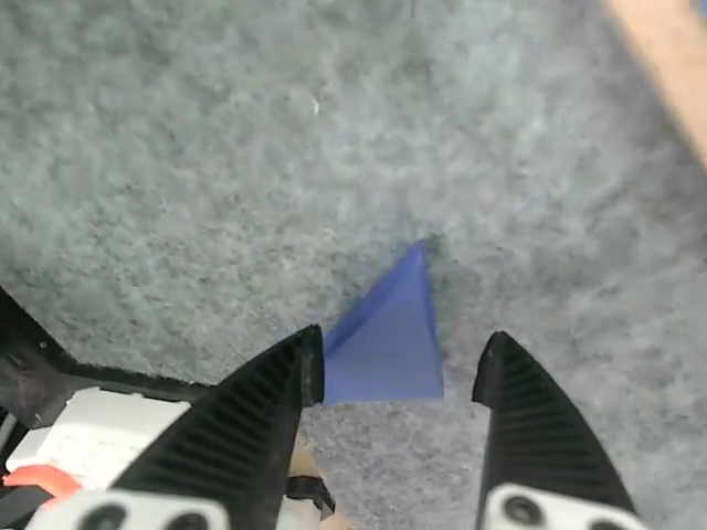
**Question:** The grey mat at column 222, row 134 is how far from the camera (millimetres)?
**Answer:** 105 millimetres.

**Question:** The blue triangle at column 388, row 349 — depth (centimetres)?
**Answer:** 12.2 centimetres.

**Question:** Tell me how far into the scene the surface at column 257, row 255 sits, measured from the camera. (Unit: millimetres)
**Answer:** 122 millimetres.

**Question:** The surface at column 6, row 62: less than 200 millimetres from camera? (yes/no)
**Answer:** Yes.

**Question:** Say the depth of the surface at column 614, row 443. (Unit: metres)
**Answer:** 0.150 metres.

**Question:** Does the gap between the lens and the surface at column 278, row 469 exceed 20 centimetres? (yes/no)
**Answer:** No.

